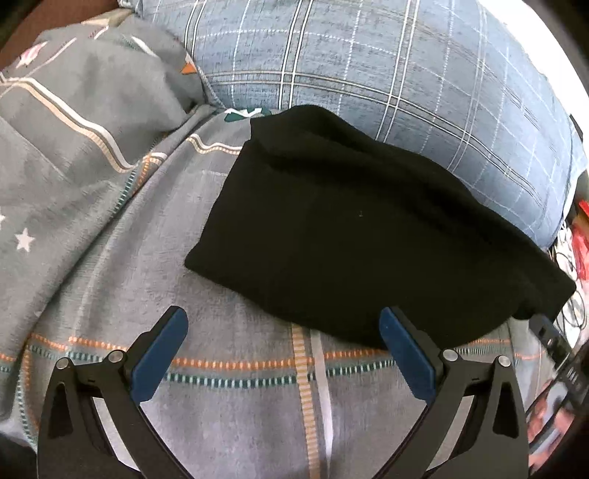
distance from camera to the grey blanket at pixel <236, 369>, in meters? Answer: about 0.097m
Can you tell how far point <216, 82> is from the camera, in meters? Answer: about 0.244m
Of the blue plaid pillow at pixel <368, 74> and point <260, 390>, which has the smaller depth? Answer: point <260, 390>
Depth estimate for the pants at pixel <361, 236>, please. Measure in meters. Answer: about 0.147m
